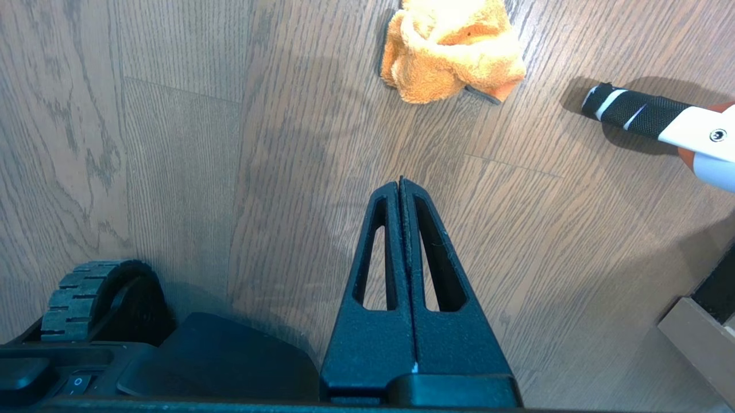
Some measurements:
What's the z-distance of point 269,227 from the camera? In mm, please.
Point 269,227 sits about 477 mm away.
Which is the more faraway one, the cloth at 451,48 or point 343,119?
The farther one is point 343,119.
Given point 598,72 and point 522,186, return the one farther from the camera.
Point 522,186 is further.
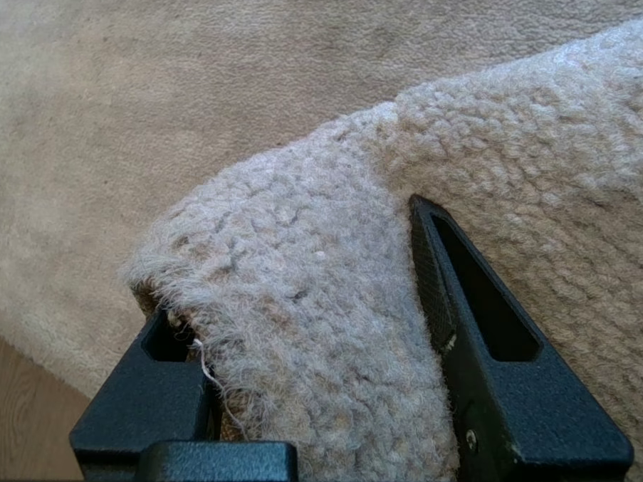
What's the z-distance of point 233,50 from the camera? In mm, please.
Point 233,50 sits about 475 mm away.
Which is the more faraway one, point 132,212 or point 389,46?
The farther one is point 132,212.
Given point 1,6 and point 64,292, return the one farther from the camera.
Point 1,6 is further.
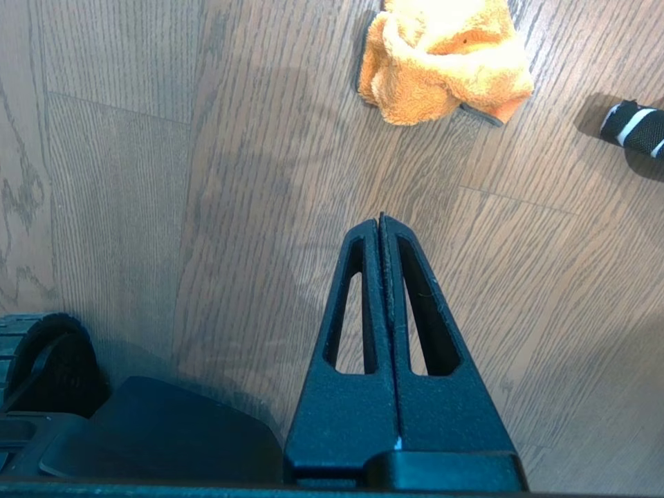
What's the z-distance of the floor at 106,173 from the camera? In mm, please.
The floor at 106,173 sits about 437 mm away.
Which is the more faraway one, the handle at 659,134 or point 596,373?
The farther one is point 596,373.
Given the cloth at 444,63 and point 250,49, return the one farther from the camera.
Point 250,49 is further.
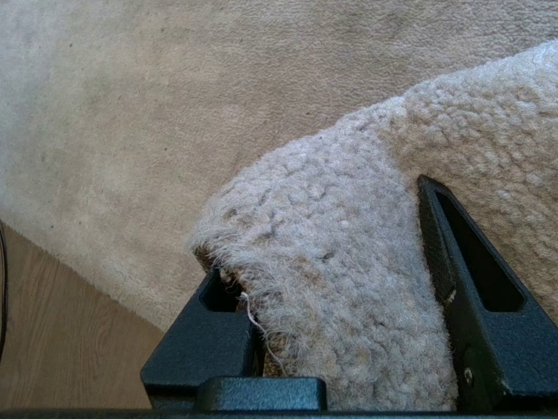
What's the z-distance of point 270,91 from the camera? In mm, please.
Point 270,91 sits about 457 mm away.
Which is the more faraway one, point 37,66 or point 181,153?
The farther one is point 37,66.
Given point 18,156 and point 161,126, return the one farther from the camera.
Point 18,156 is further.
